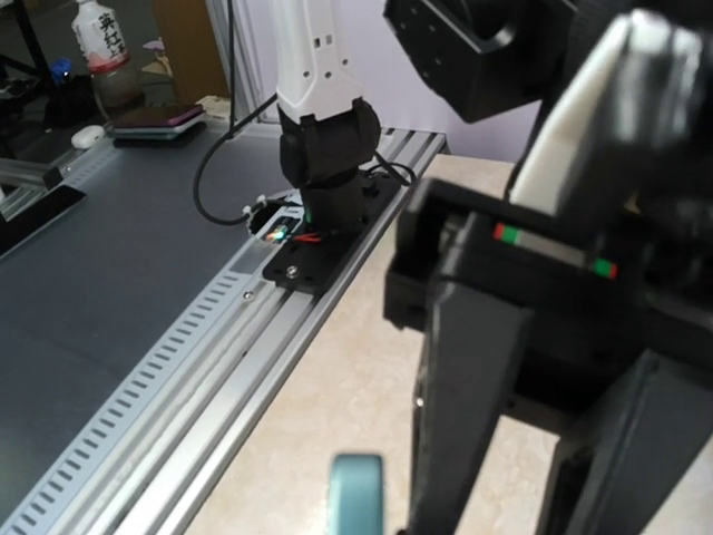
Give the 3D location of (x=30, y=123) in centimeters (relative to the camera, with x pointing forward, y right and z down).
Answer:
(338.9, -211.2, -95.3)

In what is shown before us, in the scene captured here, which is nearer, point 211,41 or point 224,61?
point 224,61

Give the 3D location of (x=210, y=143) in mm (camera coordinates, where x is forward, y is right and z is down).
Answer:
(793, -202, -179)

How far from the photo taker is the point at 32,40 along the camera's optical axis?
10.815ft

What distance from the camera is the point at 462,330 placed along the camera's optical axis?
117mm

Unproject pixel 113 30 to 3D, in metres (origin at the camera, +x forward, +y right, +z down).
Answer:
(0.840, -0.385, -0.384)

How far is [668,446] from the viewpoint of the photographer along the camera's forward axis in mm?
104

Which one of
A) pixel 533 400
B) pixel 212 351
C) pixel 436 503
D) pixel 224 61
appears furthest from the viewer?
pixel 224 61

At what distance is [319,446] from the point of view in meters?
0.398

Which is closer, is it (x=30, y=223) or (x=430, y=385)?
(x=430, y=385)

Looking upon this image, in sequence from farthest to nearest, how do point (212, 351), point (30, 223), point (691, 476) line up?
point (30, 223)
point (212, 351)
point (691, 476)

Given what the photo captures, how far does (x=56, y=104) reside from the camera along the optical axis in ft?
10.774

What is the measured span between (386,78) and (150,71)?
2.504m

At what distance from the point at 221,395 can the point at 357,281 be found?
164 mm

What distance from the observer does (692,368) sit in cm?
10.9

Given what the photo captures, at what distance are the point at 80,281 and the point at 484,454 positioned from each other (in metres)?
0.573

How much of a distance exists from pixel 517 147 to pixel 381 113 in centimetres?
18.8

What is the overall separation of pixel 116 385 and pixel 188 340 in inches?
2.94

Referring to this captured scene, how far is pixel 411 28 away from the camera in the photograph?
22.3 centimetres

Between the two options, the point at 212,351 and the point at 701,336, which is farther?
the point at 212,351

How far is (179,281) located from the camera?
0.562m

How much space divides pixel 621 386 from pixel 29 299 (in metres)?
0.616

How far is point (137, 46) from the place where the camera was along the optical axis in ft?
10.549
